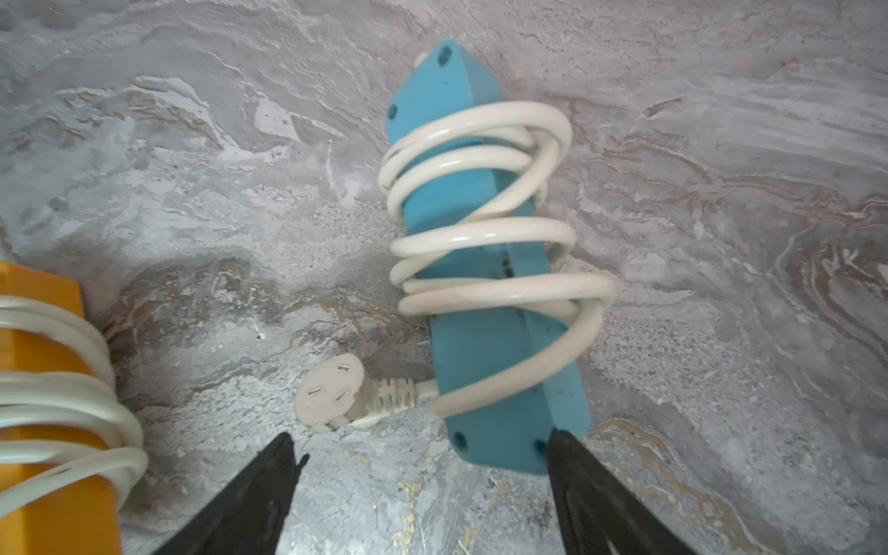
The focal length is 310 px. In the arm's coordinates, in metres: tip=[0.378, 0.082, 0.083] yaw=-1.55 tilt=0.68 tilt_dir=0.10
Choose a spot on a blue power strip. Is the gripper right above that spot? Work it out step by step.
Blue power strip: at (445, 76)
Going straight down, the gripper lands at: (436, 407)
Gap right in the image ≈ 0.006 m
Gap up in the image ≈ 0.129 m
Image right, in the arm's axes = (cos(yaw), sin(yaw)) = (cos(-1.55), sin(-1.55)) = (0.021, -1.000)
Image up, in the arm's axes = (-sin(yaw), cos(yaw)) = (1.000, 0.021)
Move = gap right × image right + gap up × image up = 0.006 × (0.021, -1.000) + 0.129 × (1.000, 0.021) = (0.129, -0.003) m
Goal = tip + move = (0.378, 0.082) + (0.129, -0.003) = (0.507, 0.079) m
Distance to move = √(0.129² + (-0.003)²) = 0.129 m
Lined up (within 0.02 m)? 0.129 ≥ 0.02, so no
